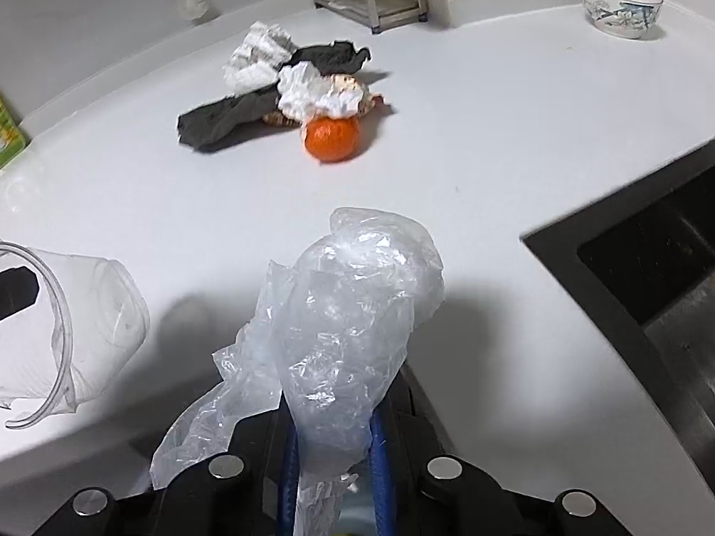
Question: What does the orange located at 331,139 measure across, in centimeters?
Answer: Probably around 4 centimeters.

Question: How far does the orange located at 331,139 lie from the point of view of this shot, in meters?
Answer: That's 0.30 meters.

